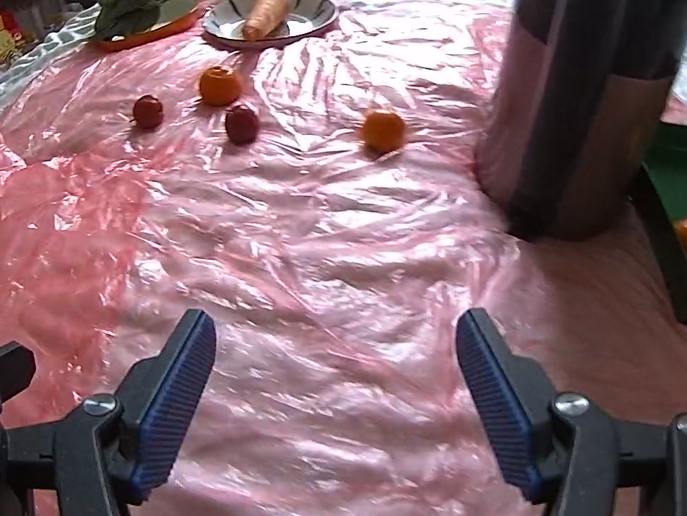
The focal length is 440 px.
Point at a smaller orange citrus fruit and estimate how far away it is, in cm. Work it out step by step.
Position in the image: (384, 130)
Edge pixels: (361, 140), (405, 122)
Apparent span = √((405 - 361)² + (140 - 122)²) = 48 px
True span ≈ 4.2 cm
Depth = focal length · true span / apparent span = 440 · 4.2 / 48 = 38.5 cm
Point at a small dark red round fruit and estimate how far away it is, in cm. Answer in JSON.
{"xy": [148, 111], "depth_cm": 40.9}
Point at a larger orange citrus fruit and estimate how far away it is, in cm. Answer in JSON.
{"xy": [220, 84], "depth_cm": 43.4}
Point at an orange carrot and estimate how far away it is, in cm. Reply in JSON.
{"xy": [267, 14], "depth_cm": 54.1}
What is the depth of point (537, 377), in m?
0.08
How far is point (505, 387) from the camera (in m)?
0.08
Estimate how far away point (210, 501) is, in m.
0.16
